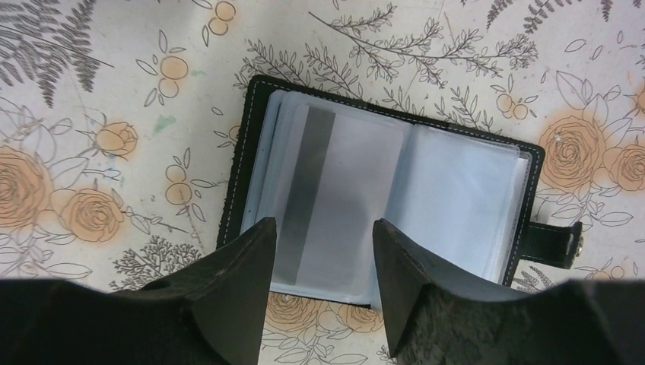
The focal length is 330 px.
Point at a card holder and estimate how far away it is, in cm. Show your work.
Location: (345, 163)
Opposite edges: (231, 173), (572, 260)
Apparent size = sqrt((572 - 231)^2 + (260 - 173)^2) = 352 px
True size: about 16.6 cm
Distance = focal length * true size / apparent size = 330 * 16.6 / 352 = 15.6 cm
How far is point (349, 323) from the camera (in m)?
0.18
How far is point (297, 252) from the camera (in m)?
0.16
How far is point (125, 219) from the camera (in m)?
0.16
